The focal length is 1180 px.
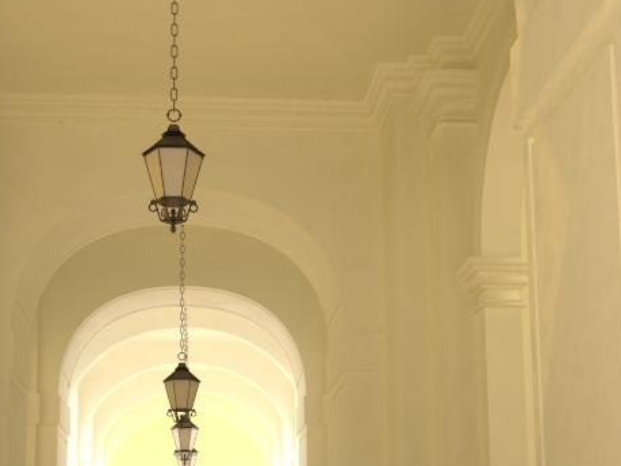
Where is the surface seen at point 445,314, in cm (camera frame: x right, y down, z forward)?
(131, 80, 1148)

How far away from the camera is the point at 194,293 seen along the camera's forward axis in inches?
707

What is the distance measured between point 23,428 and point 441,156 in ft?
18.7

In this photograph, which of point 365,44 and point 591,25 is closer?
point 591,25

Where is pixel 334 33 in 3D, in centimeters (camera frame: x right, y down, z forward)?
(23, -192, 1192)

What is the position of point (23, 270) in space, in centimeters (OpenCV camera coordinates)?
(-312, 41, 1288)

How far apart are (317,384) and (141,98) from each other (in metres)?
5.79

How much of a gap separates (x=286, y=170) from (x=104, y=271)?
5.08 metres

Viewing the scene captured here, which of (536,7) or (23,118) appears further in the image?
(23,118)

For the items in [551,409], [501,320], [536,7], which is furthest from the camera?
[501,320]

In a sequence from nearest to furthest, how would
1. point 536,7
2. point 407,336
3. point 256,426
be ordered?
point 536,7 → point 407,336 → point 256,426

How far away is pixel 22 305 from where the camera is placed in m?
13.3

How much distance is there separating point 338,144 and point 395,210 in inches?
56.8

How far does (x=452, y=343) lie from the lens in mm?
11215

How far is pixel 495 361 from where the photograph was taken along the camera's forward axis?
10852 mm

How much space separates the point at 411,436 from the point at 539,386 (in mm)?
6234

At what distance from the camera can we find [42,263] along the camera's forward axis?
13.6m

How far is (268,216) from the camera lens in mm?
13646

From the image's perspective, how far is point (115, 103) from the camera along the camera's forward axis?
13287mm

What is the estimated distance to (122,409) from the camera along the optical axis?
29.7 m

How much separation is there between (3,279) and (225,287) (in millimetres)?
5253

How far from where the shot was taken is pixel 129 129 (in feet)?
43.9
